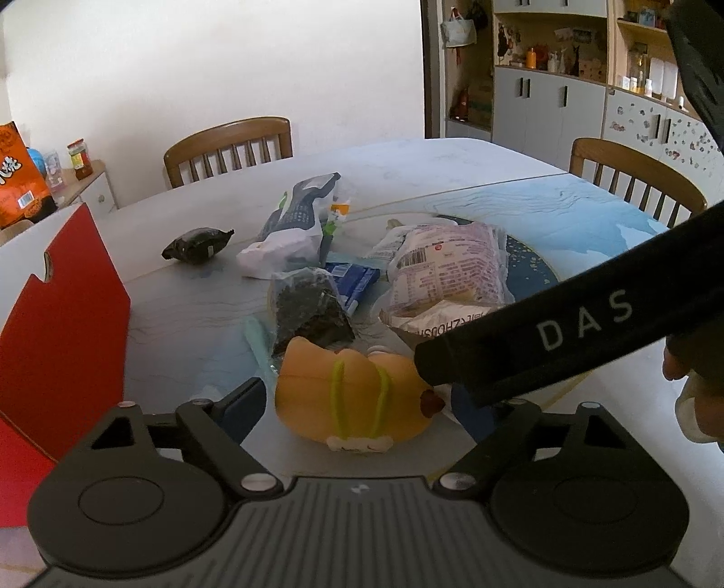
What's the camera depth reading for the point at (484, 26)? Along the camera's viewing axis, the point at (484, 26) is 201.3 cm out.
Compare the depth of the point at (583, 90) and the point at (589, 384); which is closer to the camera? Of the two, the point at (583, 90) and the point at (589, 384), the one nearest the camera is the point at (589, 384).
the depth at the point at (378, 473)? The camera depth at the point at (378, 473) is 14.9 cm.
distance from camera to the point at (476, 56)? The z-distance from the camera to the point at (476, 56) is 219.6 cm.
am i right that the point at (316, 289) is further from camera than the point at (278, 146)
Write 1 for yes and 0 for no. 0
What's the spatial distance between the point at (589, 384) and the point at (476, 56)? The estimated distance from the point at (476, 56) to the point at (589, 384) is 306.4 cm.
